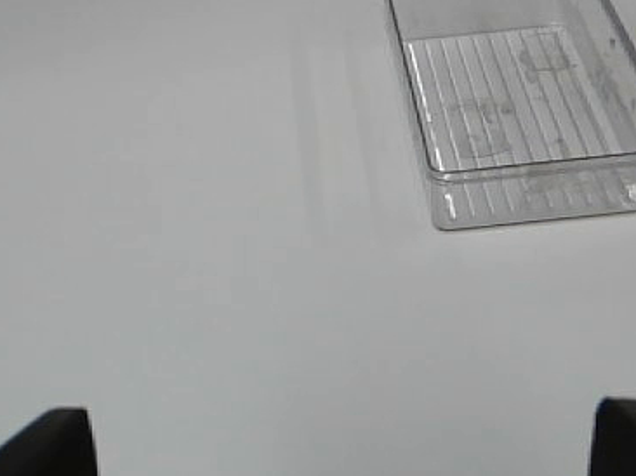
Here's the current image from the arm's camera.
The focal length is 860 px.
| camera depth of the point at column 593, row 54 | 53.8 cm |
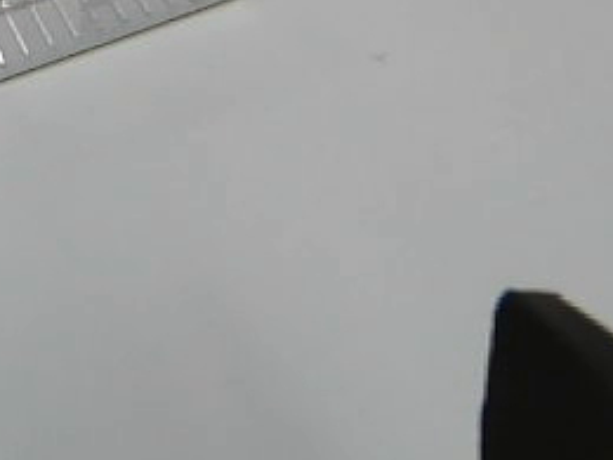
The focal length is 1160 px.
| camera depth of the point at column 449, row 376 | 40.4 cm |
